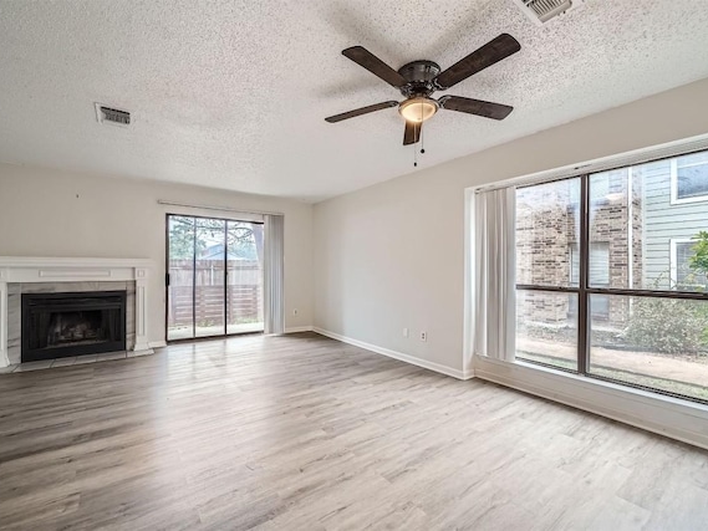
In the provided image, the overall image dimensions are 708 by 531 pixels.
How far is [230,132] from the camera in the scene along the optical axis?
3217mm

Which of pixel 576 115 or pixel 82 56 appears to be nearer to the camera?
pixel 82 56

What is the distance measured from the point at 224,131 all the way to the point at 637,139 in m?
3.51

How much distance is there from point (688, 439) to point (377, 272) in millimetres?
3633

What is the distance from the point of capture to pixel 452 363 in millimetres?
4017

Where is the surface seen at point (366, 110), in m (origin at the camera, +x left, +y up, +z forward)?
(-0.08, 1.00, 2.16)

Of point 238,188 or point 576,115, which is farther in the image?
point 238,188

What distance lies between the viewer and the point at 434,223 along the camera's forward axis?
4.26m

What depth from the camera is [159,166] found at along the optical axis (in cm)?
427

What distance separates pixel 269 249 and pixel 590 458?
5.44 metres

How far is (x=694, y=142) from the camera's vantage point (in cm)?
247

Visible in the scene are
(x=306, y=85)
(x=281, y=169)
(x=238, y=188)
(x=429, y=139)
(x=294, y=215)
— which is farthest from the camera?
(x=294, y=215)

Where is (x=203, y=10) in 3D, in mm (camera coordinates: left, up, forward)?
(770, 1306, 1721)

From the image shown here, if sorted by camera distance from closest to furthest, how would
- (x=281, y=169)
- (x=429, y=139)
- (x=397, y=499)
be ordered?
(x=397, y=499) → (x=429, y=139) → (x=281, y=169)

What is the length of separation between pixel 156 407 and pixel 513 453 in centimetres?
304

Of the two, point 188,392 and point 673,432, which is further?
point 188,392

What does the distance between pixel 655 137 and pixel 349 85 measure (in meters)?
2.36

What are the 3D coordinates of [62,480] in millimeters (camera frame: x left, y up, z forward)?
(1761, -1302, 2037)

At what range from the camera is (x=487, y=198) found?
12.6 ft

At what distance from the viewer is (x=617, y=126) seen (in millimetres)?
2747

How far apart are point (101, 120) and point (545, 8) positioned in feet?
11.1

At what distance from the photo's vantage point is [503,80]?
2.36 metres

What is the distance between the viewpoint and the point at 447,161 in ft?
13.4
